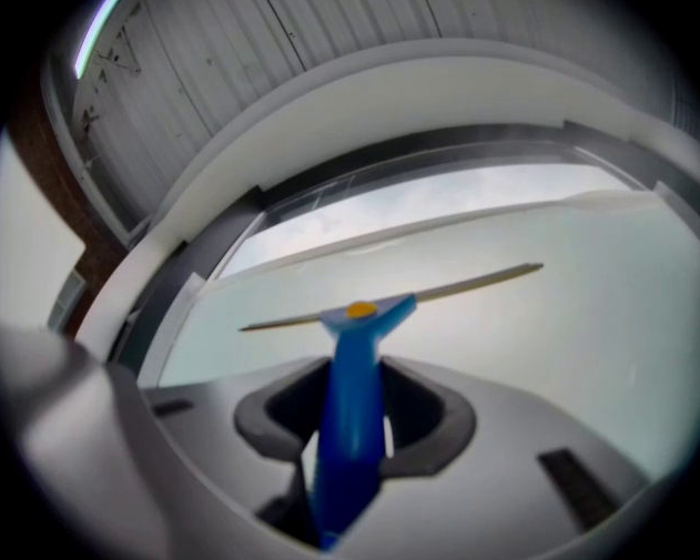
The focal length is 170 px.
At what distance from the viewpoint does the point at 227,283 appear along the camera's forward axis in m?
0.366

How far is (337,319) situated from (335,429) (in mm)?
72

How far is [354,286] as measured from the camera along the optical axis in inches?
8.26

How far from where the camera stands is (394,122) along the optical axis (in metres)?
0.486

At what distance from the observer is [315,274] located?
255 mm

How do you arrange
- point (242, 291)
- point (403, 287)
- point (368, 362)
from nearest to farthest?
point (368, 362)
point (403, 287)
point (242, 291)

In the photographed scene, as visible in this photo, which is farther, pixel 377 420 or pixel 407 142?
pixel 407 142

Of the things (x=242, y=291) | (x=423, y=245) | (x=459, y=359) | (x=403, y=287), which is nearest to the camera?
(x=459, y=359)

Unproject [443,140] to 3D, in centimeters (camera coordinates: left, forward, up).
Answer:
(-35.9, 47.5, 54.2)

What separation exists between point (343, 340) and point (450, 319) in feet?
0.349

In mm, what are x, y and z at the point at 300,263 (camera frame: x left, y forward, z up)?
(89, 290, 30)

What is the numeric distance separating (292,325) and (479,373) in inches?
8.13

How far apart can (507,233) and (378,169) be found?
1.841ft

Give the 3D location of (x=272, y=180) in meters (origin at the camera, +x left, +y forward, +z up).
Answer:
(0.383, 0.702, 0.487)

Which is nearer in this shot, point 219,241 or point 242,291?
point 242,291

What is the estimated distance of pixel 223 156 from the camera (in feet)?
1.935

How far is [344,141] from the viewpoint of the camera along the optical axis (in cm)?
56.4

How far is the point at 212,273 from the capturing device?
475 millimetres

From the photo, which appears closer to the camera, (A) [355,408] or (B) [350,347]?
(A) [355,408]

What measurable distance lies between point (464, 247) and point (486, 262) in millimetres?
34

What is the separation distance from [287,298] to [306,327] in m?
0.069

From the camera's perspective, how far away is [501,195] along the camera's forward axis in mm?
284

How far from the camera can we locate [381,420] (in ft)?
0.235
